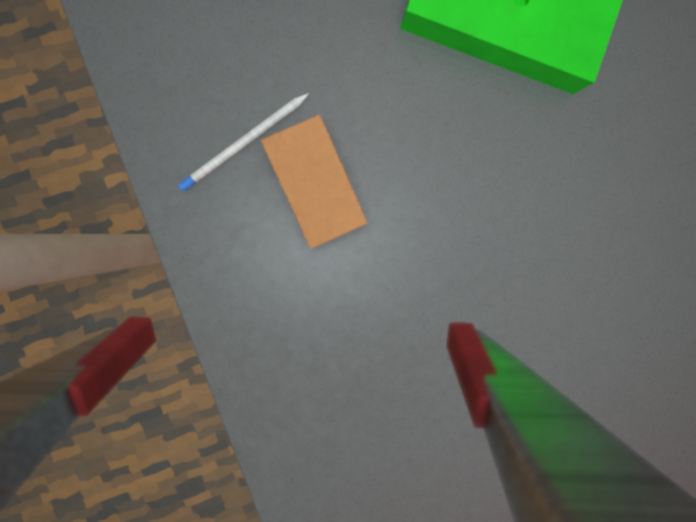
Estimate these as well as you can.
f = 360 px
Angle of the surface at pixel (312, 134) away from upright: 90°
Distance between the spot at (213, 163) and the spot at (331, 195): 11.4 cm
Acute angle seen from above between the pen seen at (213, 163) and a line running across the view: 37°
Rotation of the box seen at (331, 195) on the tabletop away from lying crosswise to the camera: 66°
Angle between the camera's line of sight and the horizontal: 84°
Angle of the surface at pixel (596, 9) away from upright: 90°
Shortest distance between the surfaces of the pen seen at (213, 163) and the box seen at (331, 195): 1.3 cm
